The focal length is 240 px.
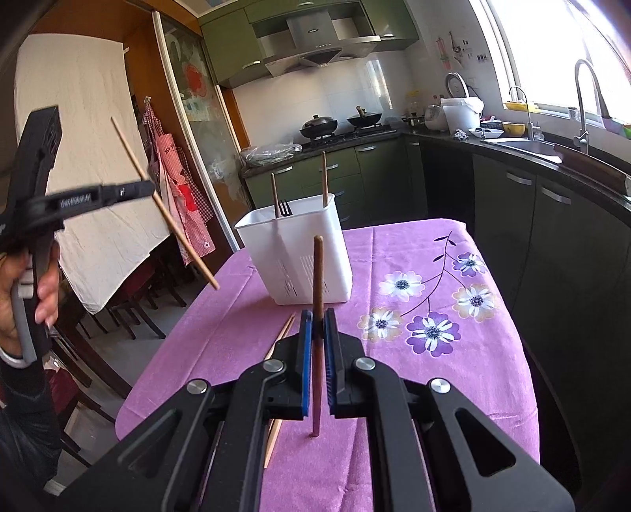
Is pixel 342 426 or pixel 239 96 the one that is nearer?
pixel 342 426

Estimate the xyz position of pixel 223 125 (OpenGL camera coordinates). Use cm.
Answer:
(-70.8, 106.1, -161.3)

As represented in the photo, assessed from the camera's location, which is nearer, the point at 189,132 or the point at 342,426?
the point at 342,426

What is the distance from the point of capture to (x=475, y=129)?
0.93 metres

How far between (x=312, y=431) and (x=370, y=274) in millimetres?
276

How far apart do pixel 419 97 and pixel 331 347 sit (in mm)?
2533

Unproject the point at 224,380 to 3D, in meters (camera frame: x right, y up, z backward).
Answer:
(-0.128, -0.172, -0.301)

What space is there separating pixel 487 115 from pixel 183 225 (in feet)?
6.80

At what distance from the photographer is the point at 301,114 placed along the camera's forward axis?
1964 mm

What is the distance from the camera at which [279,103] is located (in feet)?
6.27

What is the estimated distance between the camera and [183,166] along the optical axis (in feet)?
3.88

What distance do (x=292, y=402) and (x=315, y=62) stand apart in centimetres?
225.5

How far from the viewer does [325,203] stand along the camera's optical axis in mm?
294

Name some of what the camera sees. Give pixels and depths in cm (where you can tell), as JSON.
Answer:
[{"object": "range hood", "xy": [320, 55], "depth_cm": 145.4}, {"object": "red checked apron", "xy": [178, 189], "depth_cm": 115.3}, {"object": "white bucket", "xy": [460, 114], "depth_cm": 95.4}, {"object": "lidded wok", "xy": [318, 126], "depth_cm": 171.8}, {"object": "purple floral tablecloth", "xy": [454, 276], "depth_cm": 34.2}, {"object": "white sheet", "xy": [87, 158]}]

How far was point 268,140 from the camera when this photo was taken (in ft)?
6.83

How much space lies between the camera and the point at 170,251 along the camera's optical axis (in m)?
2.04

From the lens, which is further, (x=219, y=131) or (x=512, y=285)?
(x=219, y=131)

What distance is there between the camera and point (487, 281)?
30.3 centimetres
